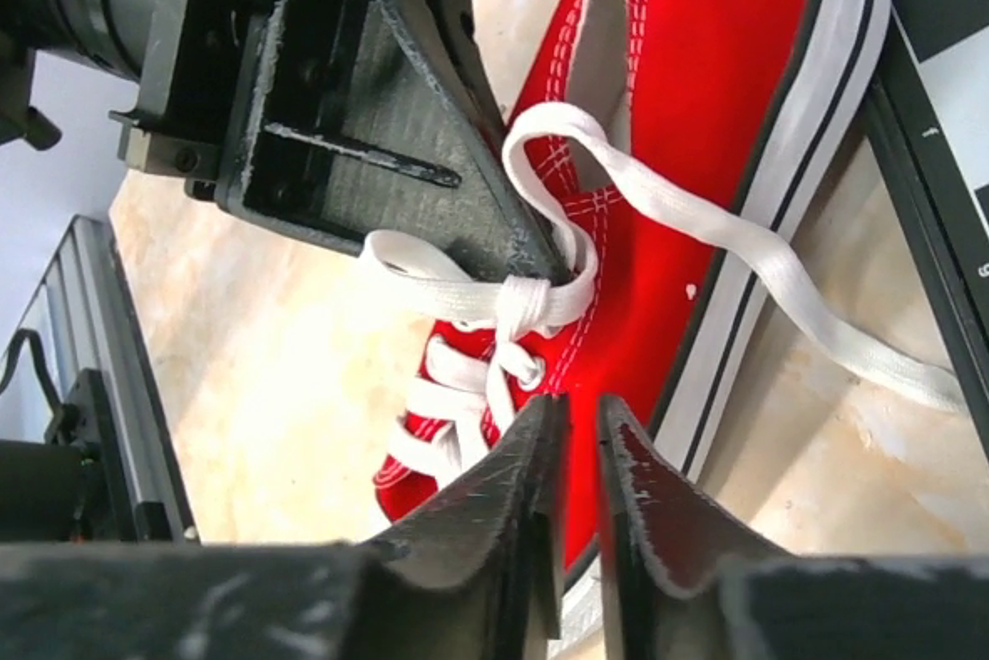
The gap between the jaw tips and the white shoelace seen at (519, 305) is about 3.0 centimetres.
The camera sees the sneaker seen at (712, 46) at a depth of 16.0 centimetres.
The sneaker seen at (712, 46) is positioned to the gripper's right.
